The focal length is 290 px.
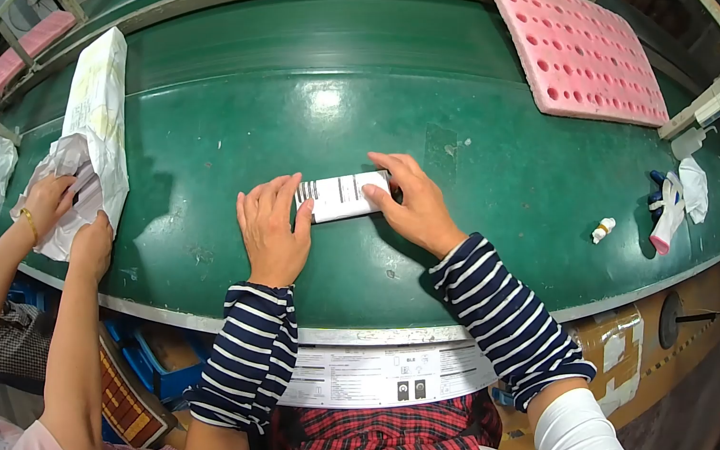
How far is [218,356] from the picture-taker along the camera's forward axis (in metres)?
0.267

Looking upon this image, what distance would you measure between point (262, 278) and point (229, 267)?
0.264ft

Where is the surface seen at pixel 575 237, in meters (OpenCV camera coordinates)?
(0.343, 0.025, 0.375)

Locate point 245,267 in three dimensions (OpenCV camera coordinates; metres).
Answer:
(-0.148, 0.057, 0.359)

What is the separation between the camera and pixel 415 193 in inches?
12.35

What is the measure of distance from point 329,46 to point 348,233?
0.344 m

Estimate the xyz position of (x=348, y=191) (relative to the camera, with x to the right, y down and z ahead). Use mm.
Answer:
(-14, -42, 361)

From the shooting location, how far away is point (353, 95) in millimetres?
424

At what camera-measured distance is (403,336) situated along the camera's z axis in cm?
34.1

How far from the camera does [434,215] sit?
313 mm

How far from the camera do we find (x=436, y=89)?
43.1cm

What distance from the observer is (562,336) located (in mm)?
248

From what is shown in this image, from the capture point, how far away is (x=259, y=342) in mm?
292

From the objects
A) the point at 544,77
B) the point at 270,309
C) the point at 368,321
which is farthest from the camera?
the point at 544,77

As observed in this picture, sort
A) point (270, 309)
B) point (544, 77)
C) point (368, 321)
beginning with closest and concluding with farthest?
point (270, 309)
point (368, 321)
point (544, 77)

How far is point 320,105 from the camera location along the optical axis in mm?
418

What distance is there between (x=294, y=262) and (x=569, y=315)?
1.333ft

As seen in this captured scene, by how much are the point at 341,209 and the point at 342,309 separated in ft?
0.404

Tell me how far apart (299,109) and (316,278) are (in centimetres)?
25.4

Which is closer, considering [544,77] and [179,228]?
[179,228]

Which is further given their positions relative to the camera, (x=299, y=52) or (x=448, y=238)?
(x=299, y=52)

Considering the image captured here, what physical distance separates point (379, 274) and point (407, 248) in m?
0.049

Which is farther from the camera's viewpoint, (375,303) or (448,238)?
(375,303)
